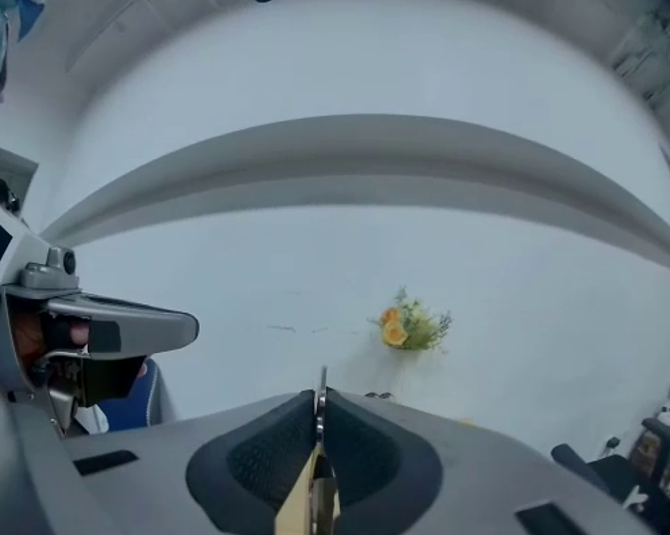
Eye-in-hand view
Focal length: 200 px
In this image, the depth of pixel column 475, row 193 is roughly 55.1 cm.
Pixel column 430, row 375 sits 47.6 cm from the camera.
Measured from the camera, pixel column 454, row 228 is 53.7 cm away.
